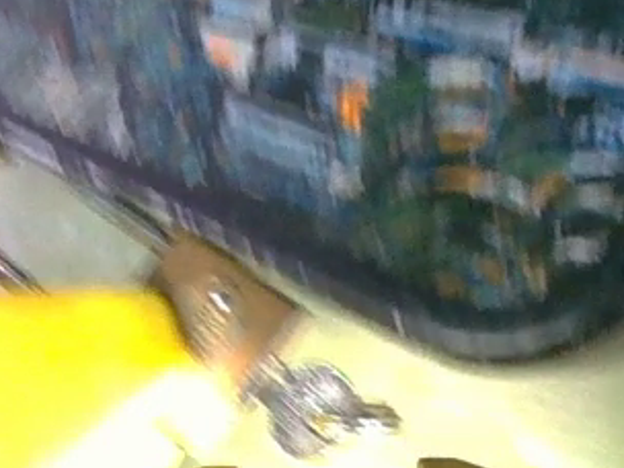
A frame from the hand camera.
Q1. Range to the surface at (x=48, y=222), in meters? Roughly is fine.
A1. About 0.23 m.

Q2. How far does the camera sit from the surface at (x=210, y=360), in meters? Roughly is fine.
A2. 0.13 m from the camera.

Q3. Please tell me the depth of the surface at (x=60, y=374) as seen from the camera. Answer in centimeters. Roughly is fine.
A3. Roughly 12 cm from the viewpoint.

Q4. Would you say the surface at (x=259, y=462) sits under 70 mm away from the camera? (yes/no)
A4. No

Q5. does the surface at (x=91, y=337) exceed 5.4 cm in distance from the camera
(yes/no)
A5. Yes

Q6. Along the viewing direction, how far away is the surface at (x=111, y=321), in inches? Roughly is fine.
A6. It's about 5 in away.

